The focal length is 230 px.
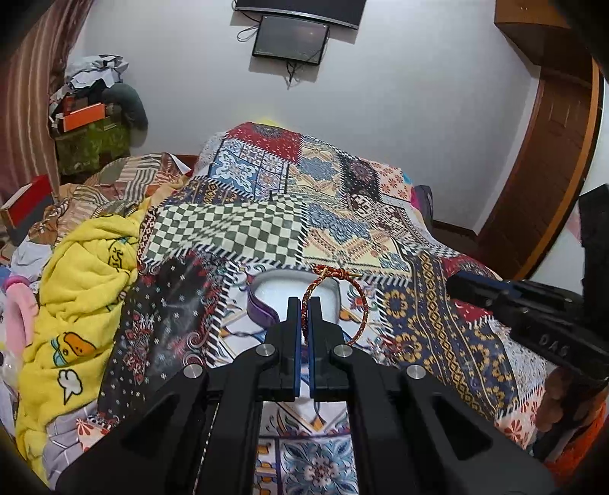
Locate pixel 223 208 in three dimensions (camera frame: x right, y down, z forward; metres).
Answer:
(-0.135, -0.062, 0.369)

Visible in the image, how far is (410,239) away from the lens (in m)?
0.58

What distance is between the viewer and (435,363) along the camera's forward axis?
0.769 feet

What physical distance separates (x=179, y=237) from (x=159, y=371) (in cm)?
21.2

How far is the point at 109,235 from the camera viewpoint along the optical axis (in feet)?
1.04

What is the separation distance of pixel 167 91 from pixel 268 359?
1.69 meters

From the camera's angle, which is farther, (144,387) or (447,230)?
(447,230)

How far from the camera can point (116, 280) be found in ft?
0.95

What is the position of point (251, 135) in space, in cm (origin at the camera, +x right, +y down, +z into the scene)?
(-16.9, -34.5, 66.4)

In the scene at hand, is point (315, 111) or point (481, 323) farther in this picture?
point (315, 111)

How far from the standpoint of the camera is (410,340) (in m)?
0.26

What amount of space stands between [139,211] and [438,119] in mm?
1797

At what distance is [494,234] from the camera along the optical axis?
1.65 meters

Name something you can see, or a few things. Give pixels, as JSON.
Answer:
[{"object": "red-and-gold braided cord bracelet", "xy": [362, 300]}]

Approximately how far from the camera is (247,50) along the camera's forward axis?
1.00 metres

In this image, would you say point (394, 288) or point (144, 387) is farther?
point (394, 288)

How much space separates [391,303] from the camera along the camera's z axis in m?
0.30

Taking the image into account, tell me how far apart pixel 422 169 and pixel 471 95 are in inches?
30.56
